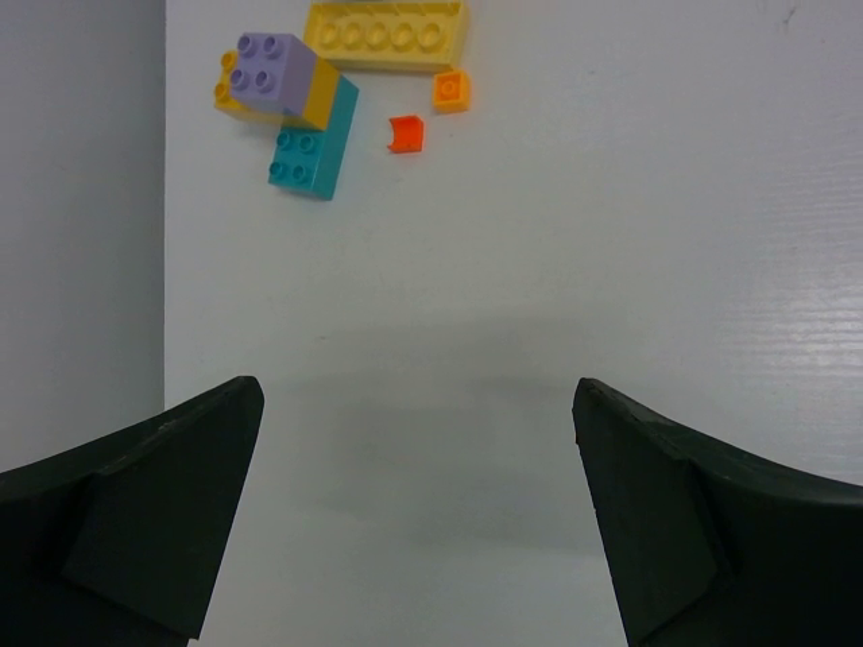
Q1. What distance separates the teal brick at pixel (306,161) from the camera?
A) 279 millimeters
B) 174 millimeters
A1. A) 279 millimeters

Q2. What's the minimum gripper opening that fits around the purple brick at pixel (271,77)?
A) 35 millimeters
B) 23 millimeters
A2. A) 35 millimeters

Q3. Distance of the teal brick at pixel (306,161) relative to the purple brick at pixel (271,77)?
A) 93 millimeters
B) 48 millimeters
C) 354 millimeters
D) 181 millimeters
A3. B) 48 millimeters

